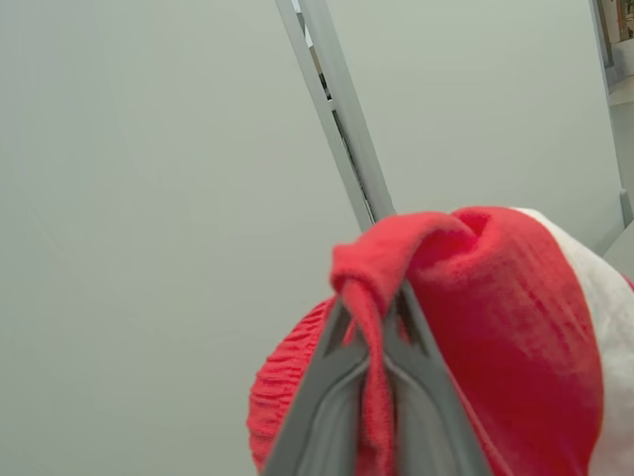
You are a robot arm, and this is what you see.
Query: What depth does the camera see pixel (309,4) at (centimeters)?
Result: about 68.9 cm
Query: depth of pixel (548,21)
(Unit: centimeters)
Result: about 109.7 cm
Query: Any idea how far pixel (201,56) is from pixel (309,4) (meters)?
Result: about 0.199 m
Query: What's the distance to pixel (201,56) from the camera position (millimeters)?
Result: about 596 mm
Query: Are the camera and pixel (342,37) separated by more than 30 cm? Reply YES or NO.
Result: YES
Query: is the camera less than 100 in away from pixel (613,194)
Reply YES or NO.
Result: YES
